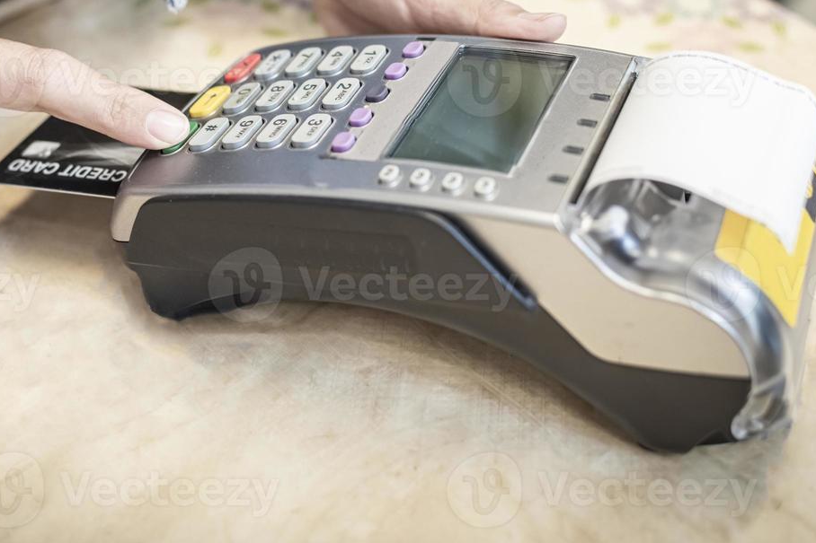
Please compare the credit card near <74, 159> and the credit card terminal near <476, 226> and say which is nearer to the camera.
The credit card terminal
How far does the camera sit from the black terminal base near <412, 286>?
About 443 mm
Hey, how wide's the credit card terminal near <476, 226>?
About 77 mm
